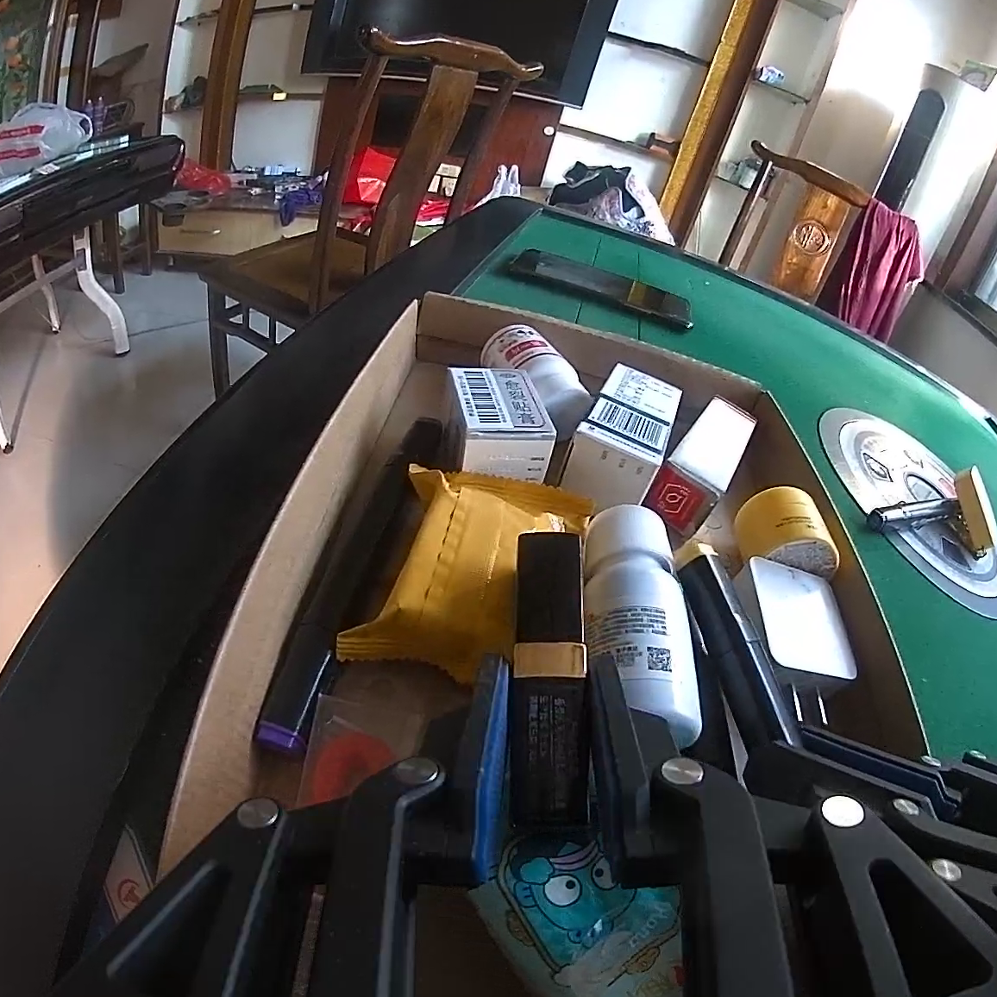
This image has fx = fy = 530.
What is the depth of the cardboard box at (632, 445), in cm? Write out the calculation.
Physical size ≈ 3.3 cm
Opposite edges: (583, 421), (663, 461)
Size in the image = √((663 - 583)² + (461 - 421)²) = 89 px
Depth = focal length × physical size / size in the image = 530 × 3.3 / 89 = 19.7 cm
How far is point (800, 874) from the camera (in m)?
0.06
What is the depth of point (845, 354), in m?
0.54
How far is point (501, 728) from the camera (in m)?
0.09
